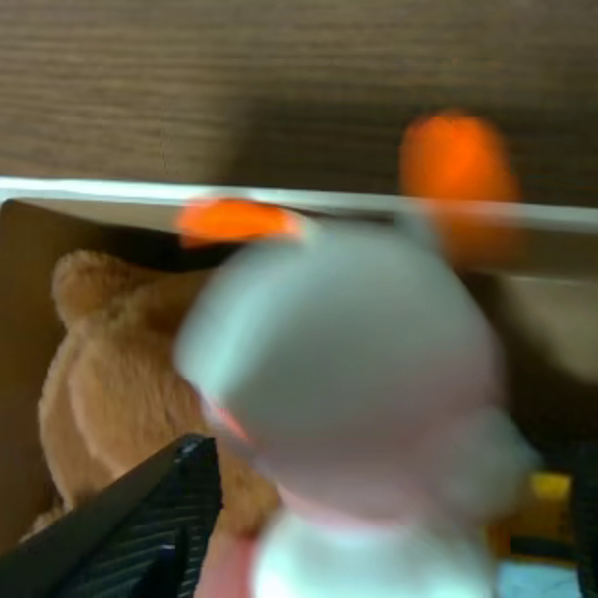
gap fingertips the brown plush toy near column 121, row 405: 8.1 centimetres.
